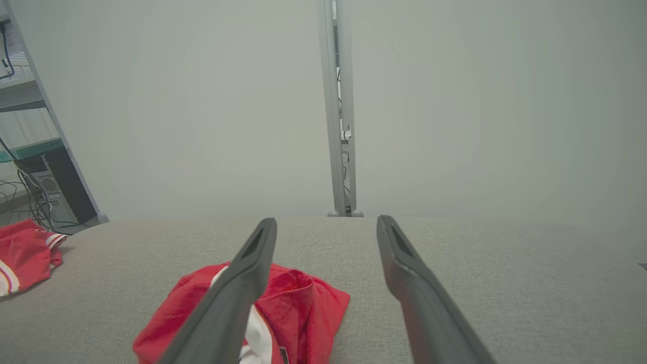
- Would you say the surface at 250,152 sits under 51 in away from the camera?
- Yes.
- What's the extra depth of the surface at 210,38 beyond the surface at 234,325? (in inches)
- 23 in.
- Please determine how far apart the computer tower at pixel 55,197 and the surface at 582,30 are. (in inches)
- 89 in.
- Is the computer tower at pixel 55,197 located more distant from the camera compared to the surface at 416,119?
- Yes.
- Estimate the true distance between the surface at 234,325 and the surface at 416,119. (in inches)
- 27 in.
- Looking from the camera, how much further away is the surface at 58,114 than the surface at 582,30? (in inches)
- 13 in.
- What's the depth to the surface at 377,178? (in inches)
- 29 in.
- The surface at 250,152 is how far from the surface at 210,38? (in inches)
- 12 in.
